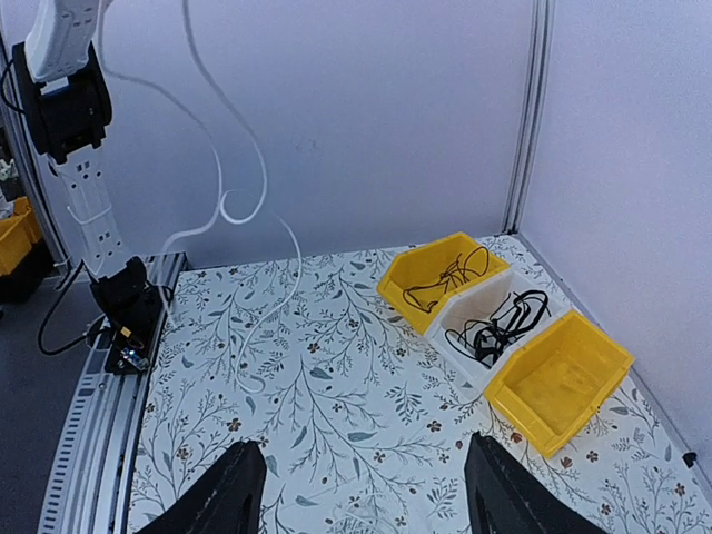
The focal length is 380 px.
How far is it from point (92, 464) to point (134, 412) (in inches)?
3.86

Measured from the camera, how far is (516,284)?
1.811 ft

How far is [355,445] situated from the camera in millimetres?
413

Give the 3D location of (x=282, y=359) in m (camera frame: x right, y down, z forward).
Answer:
(-0.108, 0.135, 0.521)

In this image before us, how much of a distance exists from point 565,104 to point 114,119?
828 mm

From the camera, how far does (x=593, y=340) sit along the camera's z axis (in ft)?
1.464

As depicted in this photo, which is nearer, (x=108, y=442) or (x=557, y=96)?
(x=108, y=442)

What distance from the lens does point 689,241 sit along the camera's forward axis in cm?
37.3

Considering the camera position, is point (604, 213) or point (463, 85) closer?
point (604, 213)

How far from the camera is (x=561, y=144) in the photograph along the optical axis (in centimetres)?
62.3

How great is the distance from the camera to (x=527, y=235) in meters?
0.789

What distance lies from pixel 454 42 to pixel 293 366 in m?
0.609

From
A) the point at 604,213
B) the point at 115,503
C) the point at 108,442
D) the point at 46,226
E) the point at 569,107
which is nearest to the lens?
the point at 115,503

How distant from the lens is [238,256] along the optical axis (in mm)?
777

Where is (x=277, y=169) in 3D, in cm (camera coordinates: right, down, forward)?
(-15.0, -17.8, 68.6)

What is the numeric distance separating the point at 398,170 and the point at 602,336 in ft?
1.567

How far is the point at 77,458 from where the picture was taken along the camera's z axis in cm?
35.9
